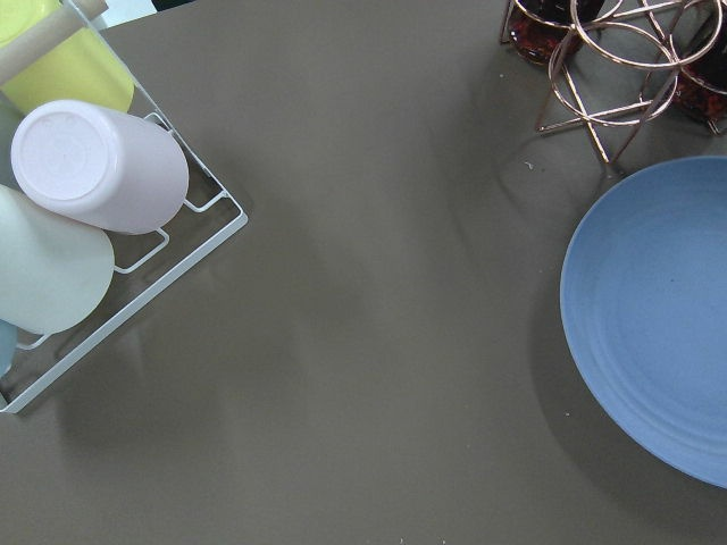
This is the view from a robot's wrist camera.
- Which lies at a shorter distance from the camera: the point at column 125, row 225 or the plate @ column 660, row 329?
A: the plate @ column 660, row 329 B: the point at column 125, row 225
- B
- What depth does the camera see the point at column 427, row 412 at?
A: 36.5 centimeters B: 124.6 centimeters C: 230.4 centimeters D: 67.4 centimeters
- A
- Verify: the point at column 422, row 233 has smaller depth from the camera than the point at column 7, row 308.
A: Yes B: No
- B
